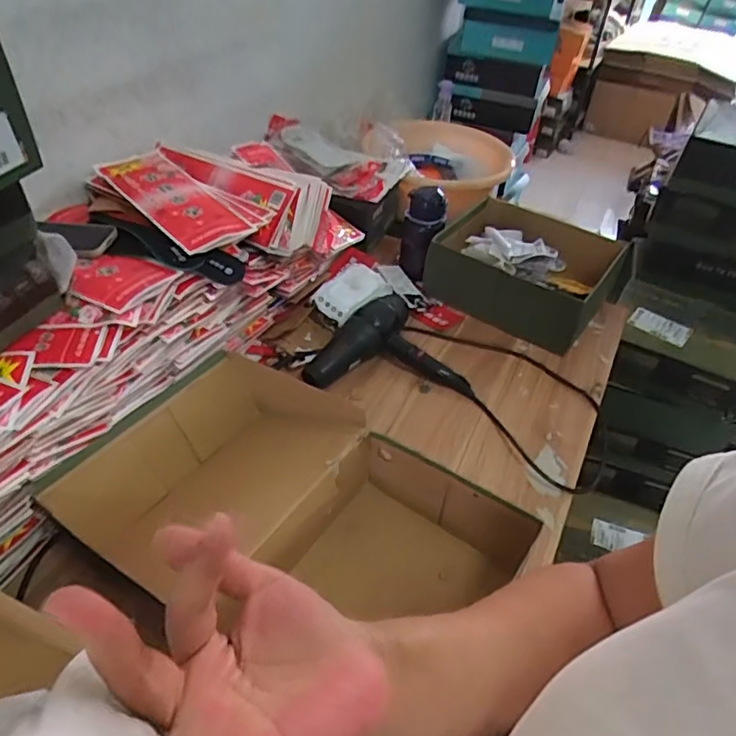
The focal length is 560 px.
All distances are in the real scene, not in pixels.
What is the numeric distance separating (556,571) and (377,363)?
67.3cm

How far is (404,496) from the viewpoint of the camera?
808 mm

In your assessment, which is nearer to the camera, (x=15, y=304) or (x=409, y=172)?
(x=15, y=304)

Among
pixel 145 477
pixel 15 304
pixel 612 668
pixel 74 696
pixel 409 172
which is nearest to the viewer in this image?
pixel 74 696

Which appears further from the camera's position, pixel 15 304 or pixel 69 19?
pixel 69 19

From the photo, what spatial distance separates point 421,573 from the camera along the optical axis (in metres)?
0.759

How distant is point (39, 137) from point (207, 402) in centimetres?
51.1

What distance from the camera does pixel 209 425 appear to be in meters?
0.834

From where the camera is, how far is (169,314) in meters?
0.796

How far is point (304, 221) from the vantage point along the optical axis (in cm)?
102.5

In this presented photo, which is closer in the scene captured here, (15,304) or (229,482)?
(15,304)

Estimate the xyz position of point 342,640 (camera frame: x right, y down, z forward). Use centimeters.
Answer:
(-1.2, 12.8, 26.4)

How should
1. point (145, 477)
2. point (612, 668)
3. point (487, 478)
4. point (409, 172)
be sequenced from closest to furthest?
point (612, 668)
point (145, 477)
point (487, 478)
point (409, 172)

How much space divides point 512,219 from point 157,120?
0.704 m

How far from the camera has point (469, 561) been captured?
0.763 m

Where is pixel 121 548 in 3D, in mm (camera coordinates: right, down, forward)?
(-321, 236, 731)

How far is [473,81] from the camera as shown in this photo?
2.136m

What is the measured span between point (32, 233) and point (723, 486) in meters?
0.707

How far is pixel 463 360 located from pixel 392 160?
22.62 inches

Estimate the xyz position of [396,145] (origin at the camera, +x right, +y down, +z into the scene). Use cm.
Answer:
(6.8, -53.0, 133.5)

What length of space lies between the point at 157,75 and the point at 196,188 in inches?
8.94

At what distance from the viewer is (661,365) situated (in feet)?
4.135

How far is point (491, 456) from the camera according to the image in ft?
2.958
